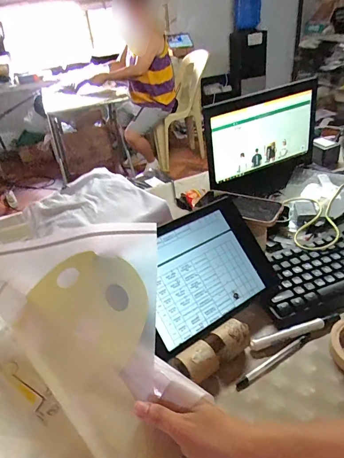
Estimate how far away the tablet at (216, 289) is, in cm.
50.5
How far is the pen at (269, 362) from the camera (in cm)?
46.2
